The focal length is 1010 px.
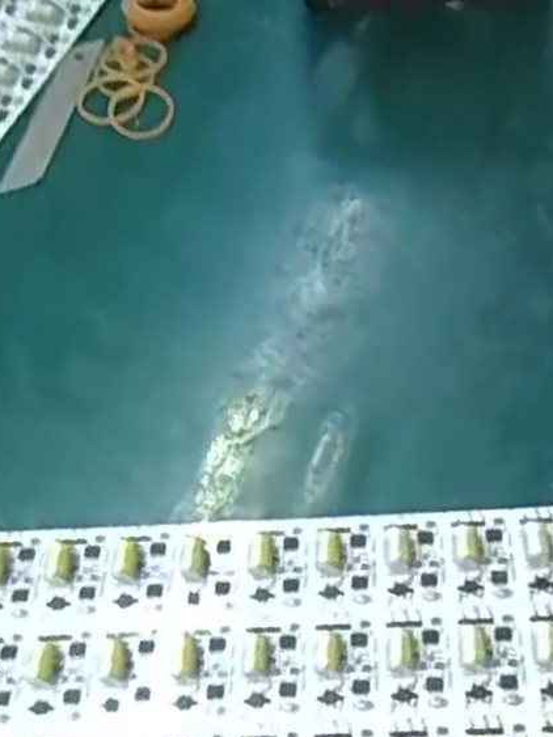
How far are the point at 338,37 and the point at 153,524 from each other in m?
0.267

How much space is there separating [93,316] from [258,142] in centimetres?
11.5

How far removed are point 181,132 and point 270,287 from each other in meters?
0.105

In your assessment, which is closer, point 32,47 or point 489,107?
point 489,107

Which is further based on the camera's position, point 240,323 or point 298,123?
point 298,123

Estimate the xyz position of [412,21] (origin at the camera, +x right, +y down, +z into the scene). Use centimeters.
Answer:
(6.5, -16.4, 49.0)

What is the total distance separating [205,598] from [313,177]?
199mm

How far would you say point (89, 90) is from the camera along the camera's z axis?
484 millimetres

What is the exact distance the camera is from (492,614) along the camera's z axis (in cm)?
30.9

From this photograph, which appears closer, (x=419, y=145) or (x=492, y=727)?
(x=492, y=727)

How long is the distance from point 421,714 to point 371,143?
25.4cm

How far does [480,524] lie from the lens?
32.9 cm

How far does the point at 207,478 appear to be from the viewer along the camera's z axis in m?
0.357

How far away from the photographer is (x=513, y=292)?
0.392 m

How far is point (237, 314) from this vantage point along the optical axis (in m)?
0.404

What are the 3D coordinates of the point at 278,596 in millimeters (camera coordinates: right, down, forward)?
(1, 74, 324)

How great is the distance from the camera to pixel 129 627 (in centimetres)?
32.4

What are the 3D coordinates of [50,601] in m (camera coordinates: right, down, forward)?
(-0.074, 0.077, 0.334)

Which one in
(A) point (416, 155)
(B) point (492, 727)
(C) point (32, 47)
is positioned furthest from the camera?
(C) point (32, 47)

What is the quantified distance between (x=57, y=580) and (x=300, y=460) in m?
0.092

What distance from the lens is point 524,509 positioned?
0.329 metres

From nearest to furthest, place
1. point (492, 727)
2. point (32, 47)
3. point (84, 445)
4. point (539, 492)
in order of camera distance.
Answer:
point (492, 727), point (539, 492), point (84, 445), point (32, 47)

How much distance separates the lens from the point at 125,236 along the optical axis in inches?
17.15
